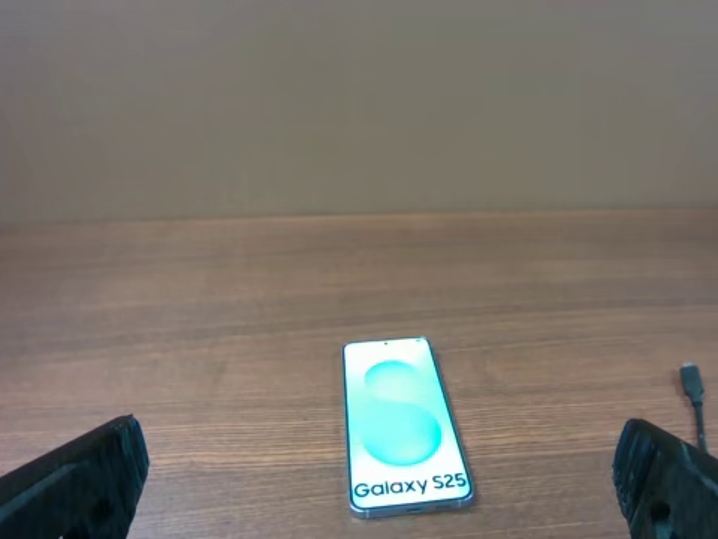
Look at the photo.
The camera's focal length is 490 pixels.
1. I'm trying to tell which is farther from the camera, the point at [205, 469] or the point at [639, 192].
The point at [639, 192]
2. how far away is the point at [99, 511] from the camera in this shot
About 0.084 metres
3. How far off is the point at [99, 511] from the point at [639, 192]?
About 0.694 metres
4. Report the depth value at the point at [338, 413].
About 0.332 metres
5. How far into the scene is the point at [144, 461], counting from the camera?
About 0.098 metres
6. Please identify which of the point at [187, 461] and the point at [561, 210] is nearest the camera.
The point at [187, 461]
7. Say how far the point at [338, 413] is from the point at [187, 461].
About 0.098 metres
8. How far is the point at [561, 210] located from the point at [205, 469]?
About 0.521 metres
